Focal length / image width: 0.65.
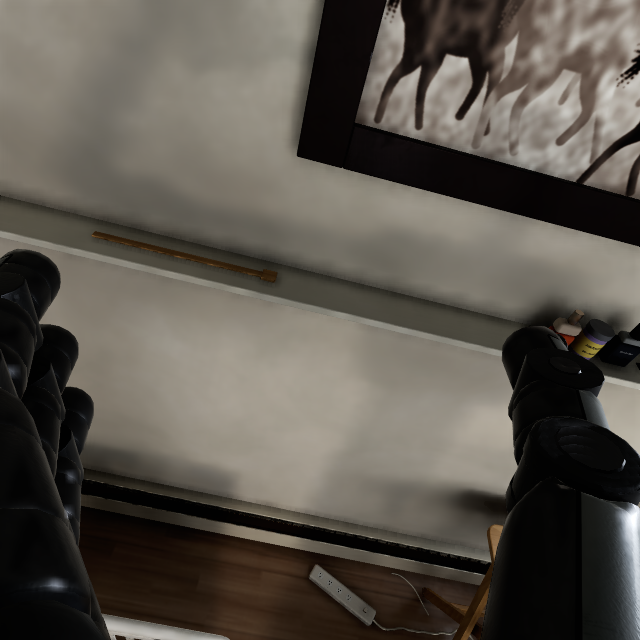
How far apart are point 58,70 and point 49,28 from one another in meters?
0.058

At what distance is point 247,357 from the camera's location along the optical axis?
3.204 feet

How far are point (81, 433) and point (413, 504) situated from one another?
55.83 inches

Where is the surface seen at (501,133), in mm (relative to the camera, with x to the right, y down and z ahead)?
(283, -291, 666)

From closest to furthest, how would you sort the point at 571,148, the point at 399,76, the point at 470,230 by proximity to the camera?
the point at 399,76, the point at 571,148, the point at 470,230

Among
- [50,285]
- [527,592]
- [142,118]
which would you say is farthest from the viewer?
[142,118]

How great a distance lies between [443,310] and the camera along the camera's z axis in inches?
35.58

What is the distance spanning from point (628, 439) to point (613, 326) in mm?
316

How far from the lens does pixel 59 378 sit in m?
0.113

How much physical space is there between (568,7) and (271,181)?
0.492 metres

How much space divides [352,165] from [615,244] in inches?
20.04

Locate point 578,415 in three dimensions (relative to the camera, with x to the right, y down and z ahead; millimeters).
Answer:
(59, 22, 97)

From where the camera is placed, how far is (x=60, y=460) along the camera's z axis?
111mm

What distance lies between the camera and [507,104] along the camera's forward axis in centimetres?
63.8

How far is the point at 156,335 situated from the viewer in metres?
0.960

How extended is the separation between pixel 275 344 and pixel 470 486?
2.513ft

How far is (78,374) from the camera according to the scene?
1.094 meters

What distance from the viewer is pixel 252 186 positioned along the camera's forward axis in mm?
787

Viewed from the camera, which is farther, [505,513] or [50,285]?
[505,513]

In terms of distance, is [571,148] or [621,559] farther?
[571,148]

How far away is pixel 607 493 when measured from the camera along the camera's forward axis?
7.8 centimetres

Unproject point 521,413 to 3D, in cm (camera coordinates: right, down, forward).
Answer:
(5.0, 2.3, 10.7)

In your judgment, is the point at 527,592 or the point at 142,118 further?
the point at 142,118
